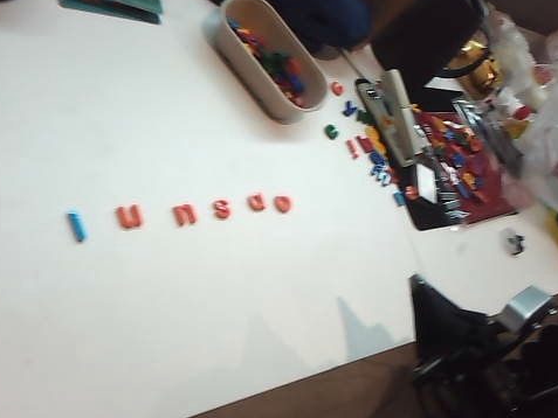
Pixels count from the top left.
Q: How far is the surface at column 418, row 20 from where the picture was taken? (Unit: cm) Answer in a sentence.
A: Measured from the camera, the surface at column 418, row 20 is 95.3 centimeters away.
Q: As seen in the photo, which lies farther from the camera: the surface at column 59, row 105 or the surface at column 555, row 19? Answer in a sentence.
A: Of the surface at column 59, row 105 and the surface at column 555, row 19, the camera is farther from the surface at column 555, row 19.
Q: What's the depth to the surface at column 105, row 93? (Unit: cm) Answer in a sentence.
A: From where the picture was taken, the surface at column 105, row 93 is about 59.9 centimeters away.
Q: What distance separates the surface at column 94, row 157 from the camera? (Unit: cm) Answer in a sentence.
A: In this image, the depth of the surface at column 94, row 157 is roughly 55.5 centimeters.
Q: Out of the surface at column 516, row 388 and the surface at column 7, row 309, which one is the farther away? Answer in a sentence.
A: Between the surface at column 516, row 388 and the surface at column 7, row 309, the one lying at greater depth is the surface at column 516, row 388.
